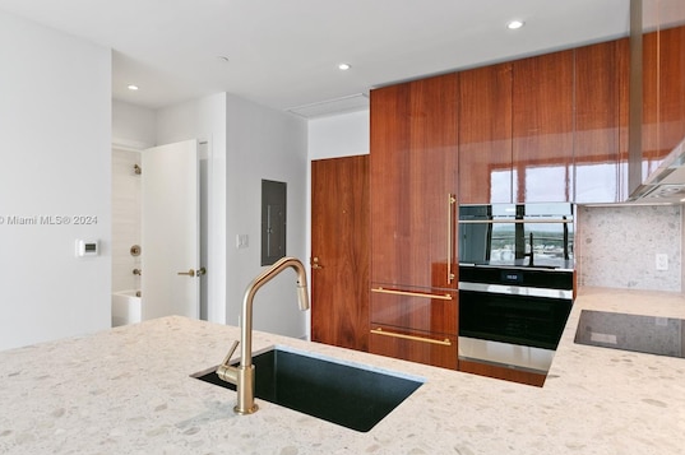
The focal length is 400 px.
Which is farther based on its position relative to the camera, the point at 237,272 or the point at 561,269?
the point at 237,272

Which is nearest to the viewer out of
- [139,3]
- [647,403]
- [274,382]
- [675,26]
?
[675,26]

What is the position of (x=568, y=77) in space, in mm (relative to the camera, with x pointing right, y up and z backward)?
(1329, 887, -2326)

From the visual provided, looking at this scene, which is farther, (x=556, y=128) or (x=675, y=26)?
(x=556, y=128)

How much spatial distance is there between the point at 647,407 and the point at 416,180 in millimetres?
2065

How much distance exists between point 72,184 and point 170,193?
1.17 metres

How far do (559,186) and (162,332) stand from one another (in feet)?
7.30

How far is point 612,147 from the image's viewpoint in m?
2.21

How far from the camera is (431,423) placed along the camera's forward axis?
2.60 ft

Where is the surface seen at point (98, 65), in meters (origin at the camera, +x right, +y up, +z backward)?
(-1.49, 0.99, -2.41)

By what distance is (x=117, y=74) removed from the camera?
2.90m

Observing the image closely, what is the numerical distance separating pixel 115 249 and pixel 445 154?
11.3 feet

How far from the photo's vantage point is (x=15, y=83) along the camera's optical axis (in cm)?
206

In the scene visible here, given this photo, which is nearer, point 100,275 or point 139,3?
point 139,3

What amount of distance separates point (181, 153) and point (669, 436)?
3429 millimetres

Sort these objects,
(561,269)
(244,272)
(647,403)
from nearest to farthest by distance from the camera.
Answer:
(647,403) → (561,269) → (244,272)

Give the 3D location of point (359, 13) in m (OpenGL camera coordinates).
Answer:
(0.09, 1.11, -2.03)

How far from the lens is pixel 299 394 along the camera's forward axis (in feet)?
4.31

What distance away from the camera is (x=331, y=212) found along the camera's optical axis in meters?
3.94

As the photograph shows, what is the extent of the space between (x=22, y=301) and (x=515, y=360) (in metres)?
2.80

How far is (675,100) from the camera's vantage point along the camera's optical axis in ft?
2.28

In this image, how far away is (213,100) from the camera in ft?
11.1

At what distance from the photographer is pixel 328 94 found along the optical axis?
3.37 metres
